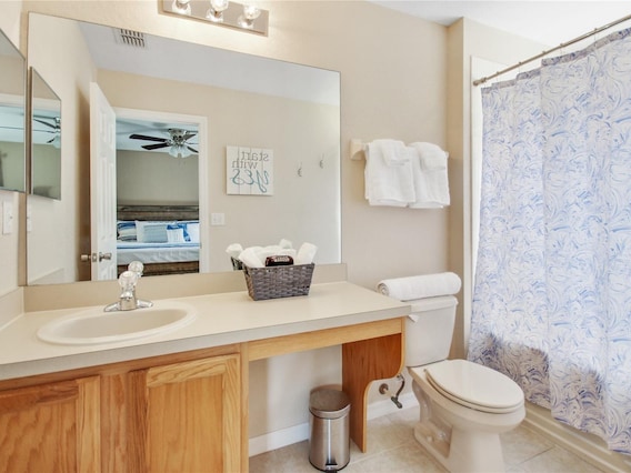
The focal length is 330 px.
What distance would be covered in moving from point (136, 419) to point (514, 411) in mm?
1461

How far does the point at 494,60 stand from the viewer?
2.24 m

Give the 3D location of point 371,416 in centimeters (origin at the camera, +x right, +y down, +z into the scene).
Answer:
(35, 111, 203)

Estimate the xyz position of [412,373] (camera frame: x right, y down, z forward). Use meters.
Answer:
(0.53, 0.75, 1.80)

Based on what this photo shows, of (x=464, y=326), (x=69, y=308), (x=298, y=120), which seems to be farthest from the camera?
(x=464, y=326)

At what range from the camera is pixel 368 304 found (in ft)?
4.74

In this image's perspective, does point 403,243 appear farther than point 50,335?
Yes

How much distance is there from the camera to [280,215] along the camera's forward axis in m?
1.79

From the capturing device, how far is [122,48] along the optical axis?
149 centimetres

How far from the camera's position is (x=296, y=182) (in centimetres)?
183

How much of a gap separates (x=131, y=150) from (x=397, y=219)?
1506mm

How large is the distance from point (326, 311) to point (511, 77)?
2029 mm

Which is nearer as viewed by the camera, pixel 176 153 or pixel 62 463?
pixel 62 463

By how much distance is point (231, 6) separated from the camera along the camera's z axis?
5.36 feet

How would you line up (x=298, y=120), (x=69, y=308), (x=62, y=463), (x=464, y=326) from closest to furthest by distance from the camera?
(x=62, y=463)
(x=69, y=308)
(x=298, y=120)
(x=464, y=326)

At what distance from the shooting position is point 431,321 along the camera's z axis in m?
1.85

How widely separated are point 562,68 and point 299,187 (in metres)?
1.49

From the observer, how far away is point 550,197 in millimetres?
1728

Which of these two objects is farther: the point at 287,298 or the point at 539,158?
the point at 539,158

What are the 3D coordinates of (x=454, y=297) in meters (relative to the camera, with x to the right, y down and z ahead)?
(0.90, 0.39, 2.13)

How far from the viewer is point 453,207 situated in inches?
88.7

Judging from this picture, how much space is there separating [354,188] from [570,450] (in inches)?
71.5

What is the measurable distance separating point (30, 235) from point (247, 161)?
0.95 metres
